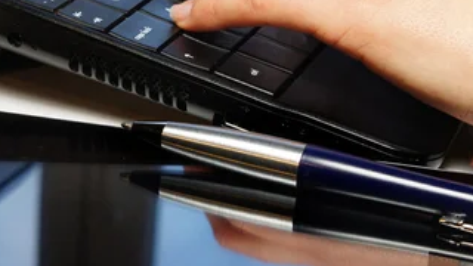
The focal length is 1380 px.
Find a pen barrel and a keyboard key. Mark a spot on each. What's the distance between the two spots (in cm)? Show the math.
Pen barrel: at (450, 198), depth ≈ 33.3 cm
Keyboard key: at (253, 73), depth ≈ 37.1 cm
Offset across the image ≈ 5.6 cm
Depth offset = 37.1 − 33.3 = 3.8 cm
Distance = √(offset across the image² + depth offset²) = √(5.6² + 3.8²) = 6.8 cm
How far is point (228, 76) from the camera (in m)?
0.367
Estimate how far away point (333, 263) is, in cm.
32.1
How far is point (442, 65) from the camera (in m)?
0.362
